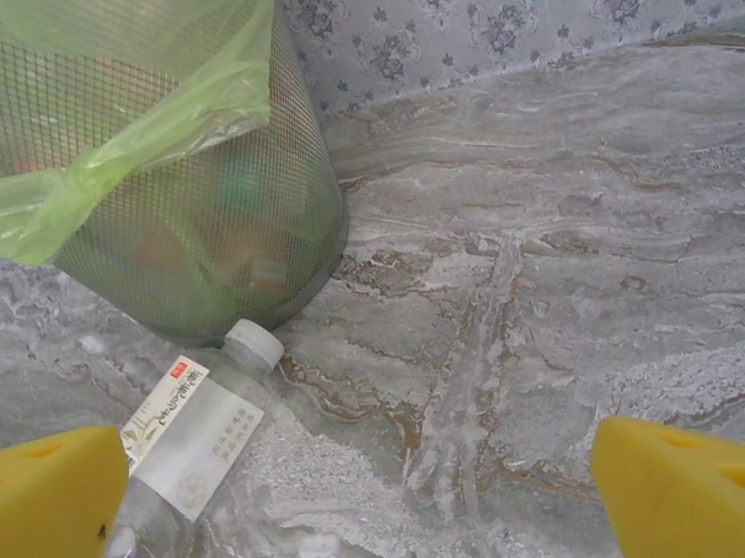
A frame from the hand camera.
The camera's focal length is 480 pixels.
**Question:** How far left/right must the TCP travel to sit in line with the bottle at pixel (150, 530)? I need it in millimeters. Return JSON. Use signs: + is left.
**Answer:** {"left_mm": 132}

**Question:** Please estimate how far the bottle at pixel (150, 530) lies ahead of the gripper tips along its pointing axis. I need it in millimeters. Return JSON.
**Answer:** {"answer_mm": 136}

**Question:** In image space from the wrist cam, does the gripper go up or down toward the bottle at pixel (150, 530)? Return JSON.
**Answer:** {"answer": "down"}

